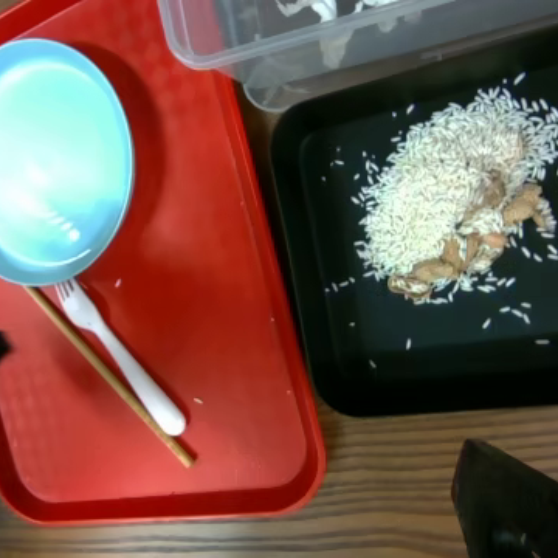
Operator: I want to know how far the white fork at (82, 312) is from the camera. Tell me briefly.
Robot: Roughly 39.3 cm from the viewpoint.
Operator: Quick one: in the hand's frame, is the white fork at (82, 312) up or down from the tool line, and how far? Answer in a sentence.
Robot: It's 11.7 cm down in the gripper's frame.
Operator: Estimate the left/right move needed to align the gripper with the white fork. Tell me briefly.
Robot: 10.4 cm to the left, more or less.
